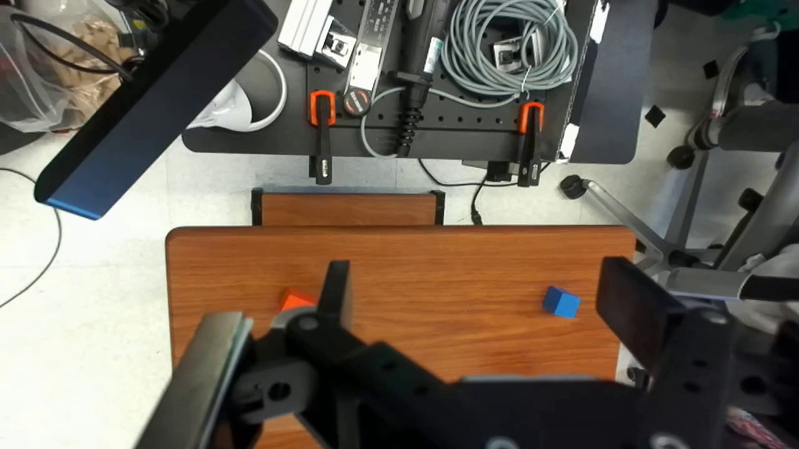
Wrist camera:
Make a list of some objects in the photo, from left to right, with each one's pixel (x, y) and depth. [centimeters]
1. clear plastic bag: [39, 93], 90.6 cm
2. black rectangular bar: [199, 53], 25.9 cm
3. orange black clamp: [322, 109], 53.0 cm
4. coiled gray cable: [462, 58], 55.0 cm
5. orange black clamp: [531, 120], 59.4 cm
6. blue cube: [560, 302], 59.6 cm

